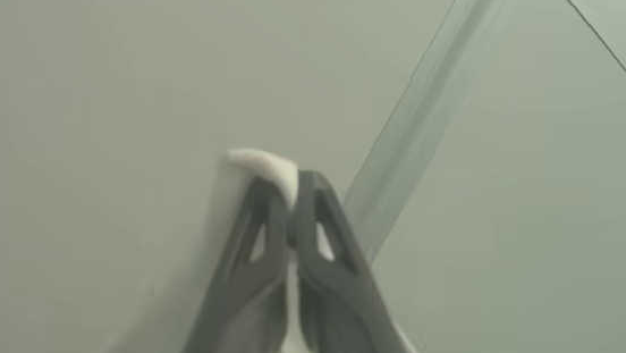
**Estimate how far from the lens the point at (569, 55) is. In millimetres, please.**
637 mm.

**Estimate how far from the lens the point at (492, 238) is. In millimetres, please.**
630 mm.

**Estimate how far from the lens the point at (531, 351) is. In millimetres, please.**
704 mm.

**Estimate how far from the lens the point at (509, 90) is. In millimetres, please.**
596 mm.

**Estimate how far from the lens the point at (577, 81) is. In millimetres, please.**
652 mm.

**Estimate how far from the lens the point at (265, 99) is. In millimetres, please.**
471 mm.

